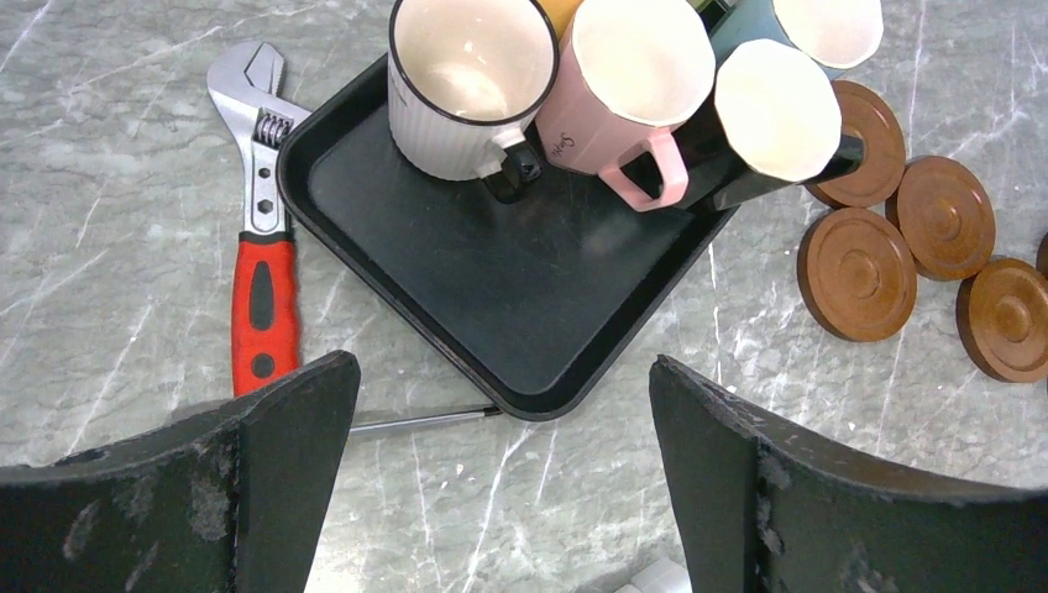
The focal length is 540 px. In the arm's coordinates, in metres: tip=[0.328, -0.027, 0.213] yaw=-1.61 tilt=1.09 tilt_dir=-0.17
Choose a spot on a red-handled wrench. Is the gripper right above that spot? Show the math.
Red-handled wrench: at (245, 74)
Where the gripper would land: (432, 383)
Offset right in the image ≈ -0.124 m
Offset up in the image ≈ 0.182 m
Image right, in the arm's axes = (cos(yaw), sin(yaw)) = (cos(-1.61), sin(-1.61)) = (-0.039, -0.999)
Image up, in the arm's axes = (-sin(yaw), cos(yaw)) = (0.999, -0.039)
Move = offset right × image right + offset up × image up = -0.124 × (-0.039, -0.999) + 0.182 × (0.999, -0.039) = (0.187, 0.117) m
Goal = tip + move = (0.328, -0.027) + (0.187, 0.117) = (0.515, 0.090) m
Length of the move = √(0.187² + 0.117²) = 0.221 m
Lined up (within 0.02 m)? 0.221 ≥ 0.02, so no
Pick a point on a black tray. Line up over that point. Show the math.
Black tray: at (529, 283)
Where the gripper would land: (432, 383)
Offset right in the image ≈ 0.061 m
Offset up in the image ≈ 0.068 m
Image right, in the arm's axes = (cos(yaw), sin(yaw)) = (cos(-1.61), sin(-1.61)) = (-0.039, -0.999)
Image up, in the arm's axes = (-sin(yaw), cos(yaw)) = (0.999, -0.039)
Move = offset right × image right + offset up × image up = 0.061 × (-0.039, -0.999) + 0.068 × (0.999, -0.039) = (0.066, -0.064) m
Goal = tip + move = (0.328, -0.027) + (0.066, -0.064) = (0.394, -0.091) m
Length of the move = √(0.066² + (-0.064)²) = 0.092 m
Lined up before moving (within 0.02 m)? 0.092 ≥ 0.02, so no
